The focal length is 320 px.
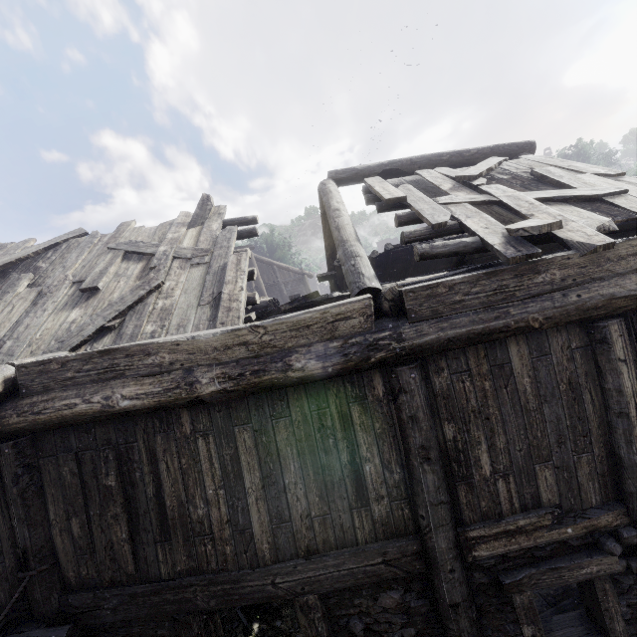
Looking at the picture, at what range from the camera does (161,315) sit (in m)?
5.23

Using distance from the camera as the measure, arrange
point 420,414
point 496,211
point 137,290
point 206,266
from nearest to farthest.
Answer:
point 420,414
point 496,211
point 137,290
point 206,266

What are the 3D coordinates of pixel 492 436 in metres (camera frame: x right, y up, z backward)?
(2.04, -1.38, -3.74)

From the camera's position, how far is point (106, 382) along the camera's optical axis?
12.5 feet

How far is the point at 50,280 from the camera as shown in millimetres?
6441

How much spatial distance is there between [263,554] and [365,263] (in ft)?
13.1

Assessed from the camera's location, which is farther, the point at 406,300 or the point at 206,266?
the point at 206,266

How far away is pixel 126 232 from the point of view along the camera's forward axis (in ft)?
25.0

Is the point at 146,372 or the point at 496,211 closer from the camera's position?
the point at 146,372

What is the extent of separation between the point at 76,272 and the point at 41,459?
4.20 meters

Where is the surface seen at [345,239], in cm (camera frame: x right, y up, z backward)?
(46, 133, -535)

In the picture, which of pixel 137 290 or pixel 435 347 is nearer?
pixel 435 347

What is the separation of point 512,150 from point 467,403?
7117 mm

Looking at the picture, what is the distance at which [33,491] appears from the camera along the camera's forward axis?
379 cm

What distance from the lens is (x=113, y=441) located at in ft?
12.7

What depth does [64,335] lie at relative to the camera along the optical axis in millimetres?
5211

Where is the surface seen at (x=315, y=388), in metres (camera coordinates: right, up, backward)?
(-0.04, -0.84, -3.83)

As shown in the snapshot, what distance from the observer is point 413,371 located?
3672 millimetres

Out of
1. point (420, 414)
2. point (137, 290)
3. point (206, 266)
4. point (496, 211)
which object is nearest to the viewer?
point (420, 414)

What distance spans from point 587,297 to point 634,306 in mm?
555

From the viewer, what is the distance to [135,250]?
22.2 ft

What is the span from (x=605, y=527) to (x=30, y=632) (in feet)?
22.5

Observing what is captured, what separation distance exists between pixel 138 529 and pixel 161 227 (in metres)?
6.16
